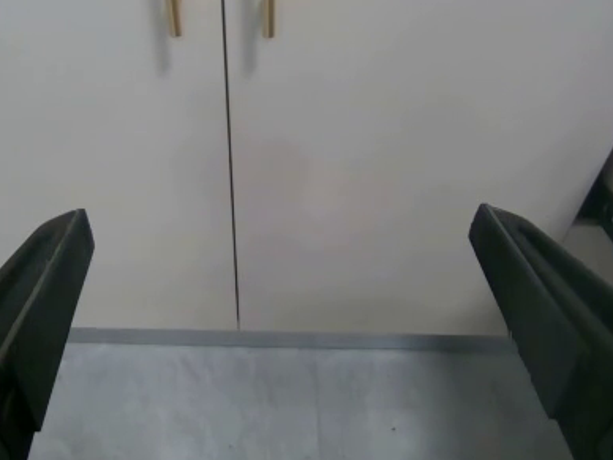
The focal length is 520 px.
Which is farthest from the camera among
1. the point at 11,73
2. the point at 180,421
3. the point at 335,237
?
the point at 180,421

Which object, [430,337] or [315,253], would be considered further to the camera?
[430,337]

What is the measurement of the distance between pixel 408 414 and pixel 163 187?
1.593 ft

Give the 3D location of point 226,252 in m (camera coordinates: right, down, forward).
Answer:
(-0.101, 0.027, 0.636)

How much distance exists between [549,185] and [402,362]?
36.6cm

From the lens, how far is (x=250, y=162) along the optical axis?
55.3 cm

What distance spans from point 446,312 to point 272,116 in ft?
1.260

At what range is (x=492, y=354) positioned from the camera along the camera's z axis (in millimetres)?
851

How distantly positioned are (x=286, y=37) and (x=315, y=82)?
5.2 centimetres

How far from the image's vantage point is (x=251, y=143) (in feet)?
1.763

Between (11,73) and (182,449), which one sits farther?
(182,449)

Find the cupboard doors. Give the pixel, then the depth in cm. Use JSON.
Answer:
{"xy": [375, 114], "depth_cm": 52.7}

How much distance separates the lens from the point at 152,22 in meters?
0.450

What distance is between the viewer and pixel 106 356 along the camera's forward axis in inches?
31.14

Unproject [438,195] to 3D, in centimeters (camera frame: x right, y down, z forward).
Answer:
(14.5, -3.9, 59.9)

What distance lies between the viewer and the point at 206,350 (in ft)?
2.697

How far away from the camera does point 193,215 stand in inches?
23.42

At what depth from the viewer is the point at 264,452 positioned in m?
0.704
